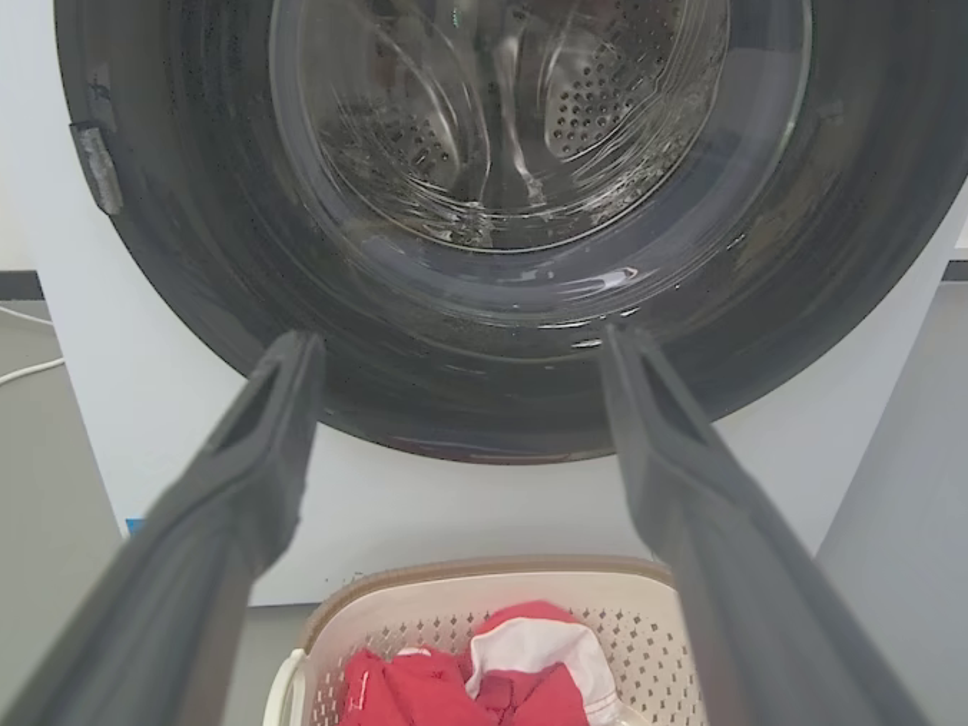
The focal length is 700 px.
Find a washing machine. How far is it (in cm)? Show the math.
Pixel: (477, 82)
Endpoints: (17, 204), (965, 204)
Size in the image = 965 - 17 = 948 px
True size ≈ 55.6 cm
Depth = focal length * true size / size in the image = 700 * 55.6 / 948 = 41.1 cm
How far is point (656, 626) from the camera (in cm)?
53.5
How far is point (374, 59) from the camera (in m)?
0.417
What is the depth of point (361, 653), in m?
0.493
